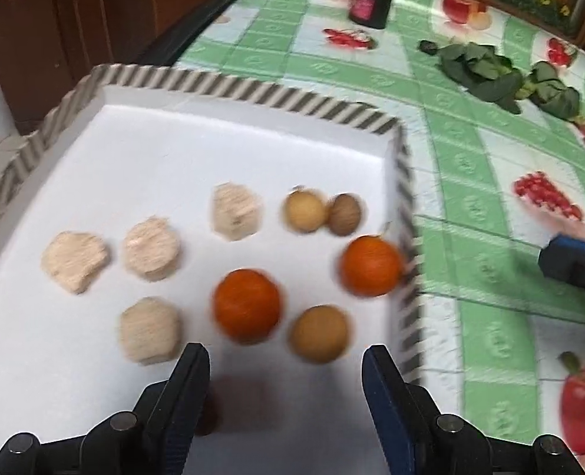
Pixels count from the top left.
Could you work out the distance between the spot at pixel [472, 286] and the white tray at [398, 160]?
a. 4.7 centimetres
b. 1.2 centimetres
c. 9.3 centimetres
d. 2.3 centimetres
c
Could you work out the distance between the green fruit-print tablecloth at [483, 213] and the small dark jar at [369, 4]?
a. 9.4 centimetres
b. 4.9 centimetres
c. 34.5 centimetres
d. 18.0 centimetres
c
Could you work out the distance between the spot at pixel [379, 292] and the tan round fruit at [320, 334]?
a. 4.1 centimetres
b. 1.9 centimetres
a
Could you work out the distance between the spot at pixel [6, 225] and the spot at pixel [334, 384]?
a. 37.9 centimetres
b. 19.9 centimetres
b
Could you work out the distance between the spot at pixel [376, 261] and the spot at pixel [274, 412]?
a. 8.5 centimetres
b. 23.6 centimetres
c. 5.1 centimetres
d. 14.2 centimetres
a
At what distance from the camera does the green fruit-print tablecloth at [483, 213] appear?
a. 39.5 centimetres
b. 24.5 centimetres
b
